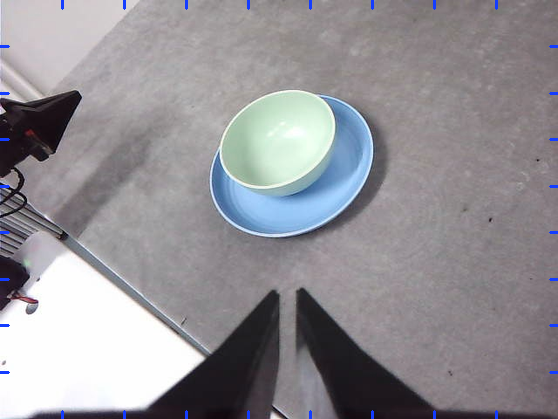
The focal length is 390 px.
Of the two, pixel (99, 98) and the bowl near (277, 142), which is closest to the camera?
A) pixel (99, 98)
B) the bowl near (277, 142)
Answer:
B) the bowl near (277, 142)
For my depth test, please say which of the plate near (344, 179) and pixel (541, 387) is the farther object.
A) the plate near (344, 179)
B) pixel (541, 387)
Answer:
A) the plate near (344, 179)
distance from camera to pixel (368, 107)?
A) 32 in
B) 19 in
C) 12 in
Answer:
B) 19 in
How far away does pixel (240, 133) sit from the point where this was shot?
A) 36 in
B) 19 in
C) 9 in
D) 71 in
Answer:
B) 19 in
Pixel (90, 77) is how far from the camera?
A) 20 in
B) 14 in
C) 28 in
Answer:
C) 28 in
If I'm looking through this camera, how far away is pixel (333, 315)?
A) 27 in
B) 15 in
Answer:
B) 15 in
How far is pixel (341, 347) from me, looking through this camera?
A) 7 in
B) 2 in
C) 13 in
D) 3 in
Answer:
D) 3 in
